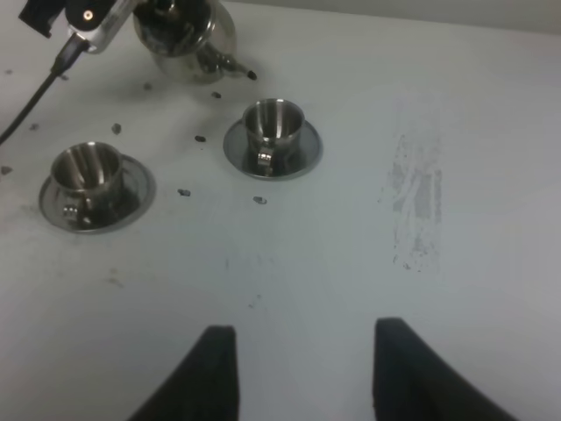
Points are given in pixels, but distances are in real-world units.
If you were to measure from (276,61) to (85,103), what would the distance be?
219 millimetres

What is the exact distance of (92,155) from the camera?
466mm

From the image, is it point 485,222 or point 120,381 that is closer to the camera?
point 120,381

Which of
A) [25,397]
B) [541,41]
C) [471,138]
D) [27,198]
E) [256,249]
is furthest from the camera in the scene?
[541,41]

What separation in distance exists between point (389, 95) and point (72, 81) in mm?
351

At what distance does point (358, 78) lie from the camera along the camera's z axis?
0.601 metres

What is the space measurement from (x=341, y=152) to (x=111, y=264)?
0.241m

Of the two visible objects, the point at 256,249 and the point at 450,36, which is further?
the point at 450,36

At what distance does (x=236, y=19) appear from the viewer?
678 mm

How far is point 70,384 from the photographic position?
0.369 metres

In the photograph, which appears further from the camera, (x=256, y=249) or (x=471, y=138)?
(x=471, y=138)

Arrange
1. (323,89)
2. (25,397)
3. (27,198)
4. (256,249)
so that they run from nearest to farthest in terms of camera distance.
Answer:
(25,397) < (256,249) < (27,198) < (323,89)

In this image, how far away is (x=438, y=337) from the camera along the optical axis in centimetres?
39.5

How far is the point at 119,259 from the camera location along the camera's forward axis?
1.436 ft

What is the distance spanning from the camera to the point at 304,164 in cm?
50.2

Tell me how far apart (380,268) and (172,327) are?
0.172 metres

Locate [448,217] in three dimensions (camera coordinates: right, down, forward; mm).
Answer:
(150, 2, 469)

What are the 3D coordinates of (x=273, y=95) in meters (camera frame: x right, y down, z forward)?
(-0.005, -0.131, 0.581)

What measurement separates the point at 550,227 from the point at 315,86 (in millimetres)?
281

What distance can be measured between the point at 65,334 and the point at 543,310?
361mm

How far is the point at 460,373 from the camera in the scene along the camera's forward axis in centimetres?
37.7

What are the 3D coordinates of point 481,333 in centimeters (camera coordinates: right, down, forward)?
(15.1, 8.9, 39.7)

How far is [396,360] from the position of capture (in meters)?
0.098
